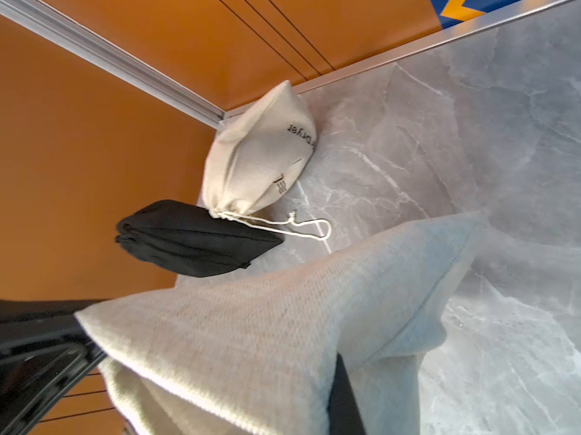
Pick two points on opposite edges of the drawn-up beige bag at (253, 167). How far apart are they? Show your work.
Actual size: about 16.4 cm
Edge pixels: (203, 175), (309, 159)
Size in the image = sqrt((309 - 203)^2 + (175 - 159)^2) = 107 px
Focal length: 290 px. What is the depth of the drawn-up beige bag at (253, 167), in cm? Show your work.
Distance from the camera = focal length * actual size / size in the image = 290 * 16.4 / 107 = 44.4 cm
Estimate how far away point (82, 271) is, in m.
0.606
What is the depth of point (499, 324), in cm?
27.1
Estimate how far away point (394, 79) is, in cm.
43.1
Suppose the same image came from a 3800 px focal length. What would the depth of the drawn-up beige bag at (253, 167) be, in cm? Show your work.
Distance from the camera = focal length * actual size / size in the image = 3800 * 16.4 / 107 = 582.4 cm
